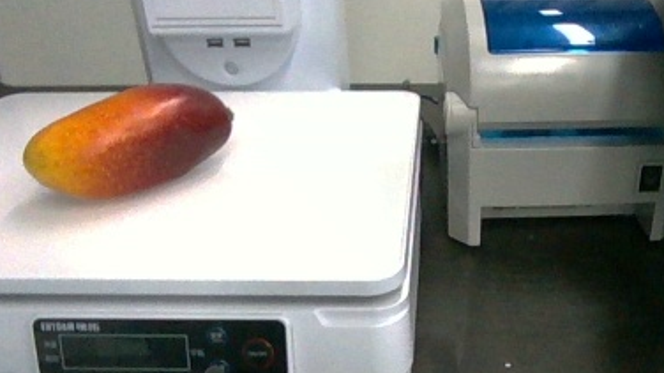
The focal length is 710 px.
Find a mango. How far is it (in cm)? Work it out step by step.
Pixel: (143, 137)
Endpoints: (34, 177), (223, 106)
Span in the image = sqrt((223 - 34)^2 + (177 - 106)^2) = 202 px
Real span ≈ 11.4 cm
Depth = focal length * real span / span in the image = 710 * 11.4 / 202 = 40.1 cm
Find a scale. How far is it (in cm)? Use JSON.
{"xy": [288, 292], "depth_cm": 35.4}
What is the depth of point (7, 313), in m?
0.361
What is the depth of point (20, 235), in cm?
39.0
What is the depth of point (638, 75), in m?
0.484
